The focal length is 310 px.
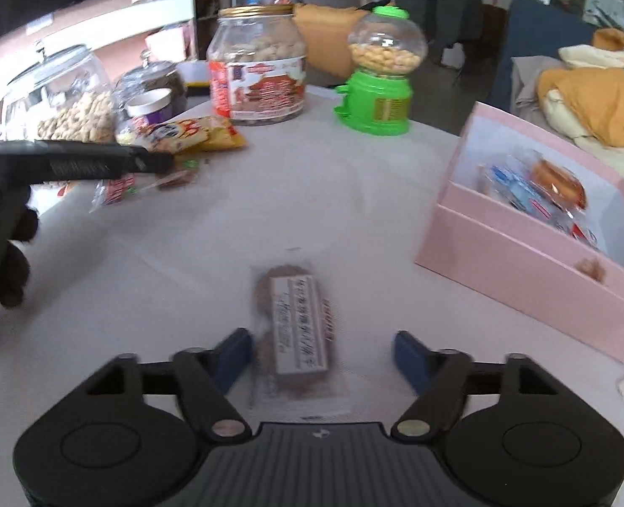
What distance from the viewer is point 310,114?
357mm

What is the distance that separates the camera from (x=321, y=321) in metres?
0.166

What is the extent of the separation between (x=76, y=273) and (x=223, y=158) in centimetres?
17.0

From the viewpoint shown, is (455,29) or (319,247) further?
(455,29)

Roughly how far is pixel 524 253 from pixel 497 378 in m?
0.107

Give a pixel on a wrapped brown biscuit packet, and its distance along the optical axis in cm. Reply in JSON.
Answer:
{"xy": [297, 323], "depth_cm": 16.6}

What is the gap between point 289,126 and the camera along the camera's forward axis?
0.334 meters

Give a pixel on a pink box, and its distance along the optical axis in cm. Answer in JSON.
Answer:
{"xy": [532, 230], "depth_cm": 14.0}

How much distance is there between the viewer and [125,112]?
45.8cm

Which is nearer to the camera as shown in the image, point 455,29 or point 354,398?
point 354,398

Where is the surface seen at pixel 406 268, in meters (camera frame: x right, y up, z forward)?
(0.061, -0.010, 0.198)

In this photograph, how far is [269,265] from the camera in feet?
0.644

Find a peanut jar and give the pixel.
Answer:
(60, 100)

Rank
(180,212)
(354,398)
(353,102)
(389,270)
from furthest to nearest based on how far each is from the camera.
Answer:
(353,102) > (180,212) > (389,270) > (354,398)

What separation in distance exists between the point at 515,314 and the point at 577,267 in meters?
0.055

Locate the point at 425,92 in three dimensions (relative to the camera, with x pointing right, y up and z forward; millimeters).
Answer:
(864, 1258, 2091)

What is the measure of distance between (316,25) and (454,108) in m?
1.227

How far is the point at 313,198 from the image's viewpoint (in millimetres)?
243

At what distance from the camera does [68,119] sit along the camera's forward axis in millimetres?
475

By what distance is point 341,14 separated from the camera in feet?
3.722

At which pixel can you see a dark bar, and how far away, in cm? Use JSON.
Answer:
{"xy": [73, 163], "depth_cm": 12.8}
